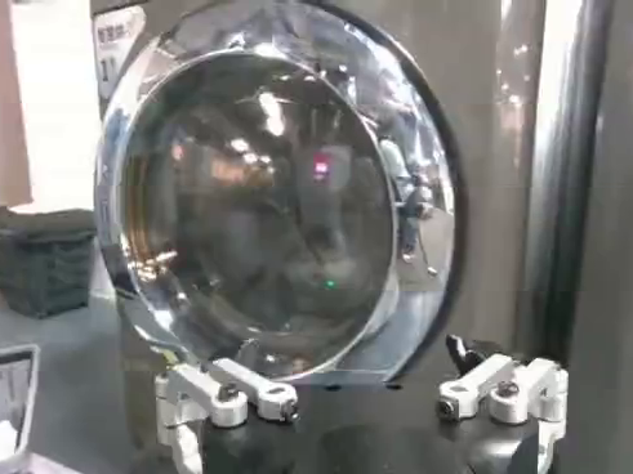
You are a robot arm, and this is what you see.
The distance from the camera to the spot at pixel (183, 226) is 64.1 cm.
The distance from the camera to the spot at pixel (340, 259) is 53.1 cm.
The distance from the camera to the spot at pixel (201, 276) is 63.8 cm.
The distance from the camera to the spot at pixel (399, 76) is 45.5 cm.
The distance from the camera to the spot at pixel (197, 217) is 62.9 cm.
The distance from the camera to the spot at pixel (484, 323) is 47.4 cm.
